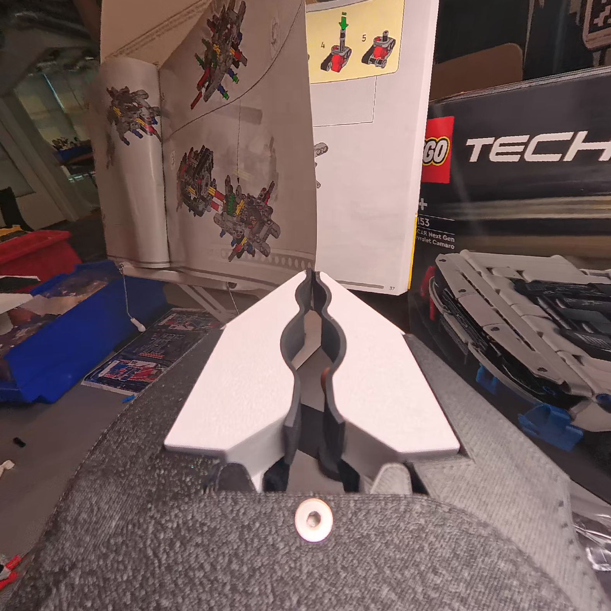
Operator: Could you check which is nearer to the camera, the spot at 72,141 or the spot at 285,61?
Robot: the spot at 285,61
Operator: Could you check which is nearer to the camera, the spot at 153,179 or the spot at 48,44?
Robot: the spot at 153,179
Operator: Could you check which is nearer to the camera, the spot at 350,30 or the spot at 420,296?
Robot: the spot at 350,30
